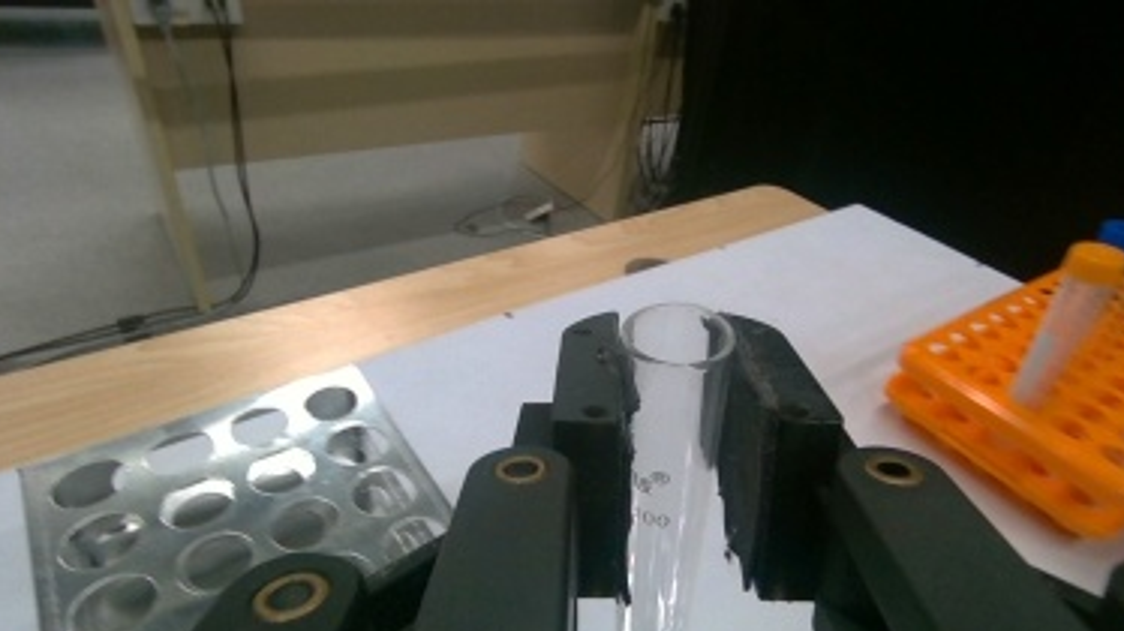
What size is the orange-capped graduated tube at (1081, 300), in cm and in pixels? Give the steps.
True span ≈ 8.0 cm
Endpoints: (1038, 405), (1105, 244)
Span in the image = sqrt((1105 - 1038)^2 + (405 - 244)^2) = 174 px
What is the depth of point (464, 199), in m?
2.106
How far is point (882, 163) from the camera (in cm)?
125.7
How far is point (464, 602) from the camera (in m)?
0.053
